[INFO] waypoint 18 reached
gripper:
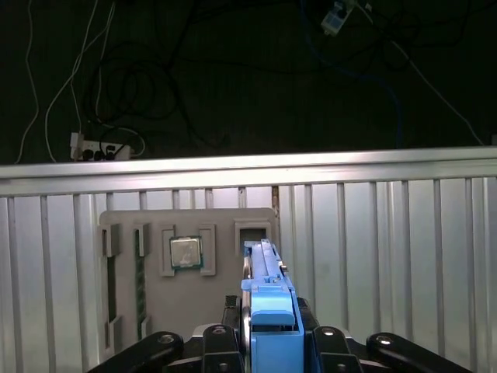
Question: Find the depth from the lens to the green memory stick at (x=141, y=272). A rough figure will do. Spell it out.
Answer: thirty-five centimetres

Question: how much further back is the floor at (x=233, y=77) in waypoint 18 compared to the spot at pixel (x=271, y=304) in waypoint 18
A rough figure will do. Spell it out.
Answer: one hundred seven centimetres

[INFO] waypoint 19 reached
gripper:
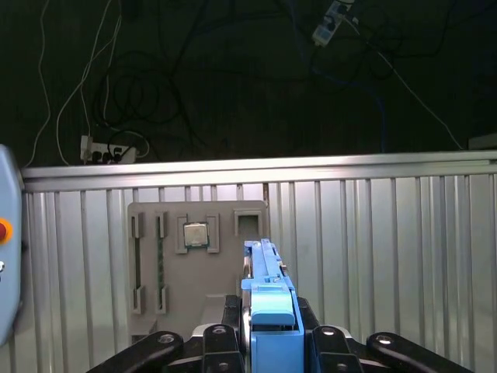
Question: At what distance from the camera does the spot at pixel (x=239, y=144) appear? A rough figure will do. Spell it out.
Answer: one hundred twenty-nine centimetres

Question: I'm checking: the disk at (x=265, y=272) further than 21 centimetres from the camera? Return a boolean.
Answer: false

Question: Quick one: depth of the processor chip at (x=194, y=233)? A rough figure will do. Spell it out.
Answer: forty-five centimetres

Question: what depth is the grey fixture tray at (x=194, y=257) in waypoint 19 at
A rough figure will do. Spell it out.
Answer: forty-six centimetres

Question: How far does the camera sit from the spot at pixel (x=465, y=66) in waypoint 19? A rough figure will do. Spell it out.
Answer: one hundred thirty-two centimetres

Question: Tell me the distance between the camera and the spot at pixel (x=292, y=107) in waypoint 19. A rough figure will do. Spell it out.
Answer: one hundred thirty centimetres

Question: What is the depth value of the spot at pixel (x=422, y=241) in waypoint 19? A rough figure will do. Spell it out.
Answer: forty-eight centimetres

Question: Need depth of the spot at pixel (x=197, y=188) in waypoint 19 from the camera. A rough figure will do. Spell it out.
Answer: forty-seven centimetres

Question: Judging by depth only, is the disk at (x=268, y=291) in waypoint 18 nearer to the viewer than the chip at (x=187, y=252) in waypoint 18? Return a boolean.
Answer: true

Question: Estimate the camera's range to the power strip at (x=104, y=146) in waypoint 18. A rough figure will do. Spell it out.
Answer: one hundred fifteen centimetres

